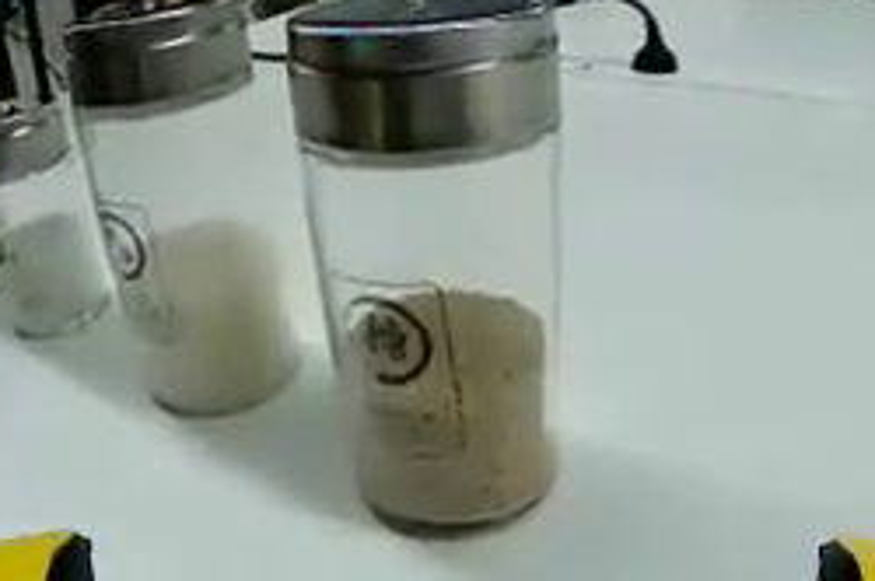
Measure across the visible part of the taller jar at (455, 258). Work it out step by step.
Physical size ≈ 4.9 cm
Opposite edges: (316, 258), (558, 258)
Apparent size = 558 - 316 = 242 px
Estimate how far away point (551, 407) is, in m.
0.172
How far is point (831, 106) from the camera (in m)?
0.462
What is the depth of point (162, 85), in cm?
17.6
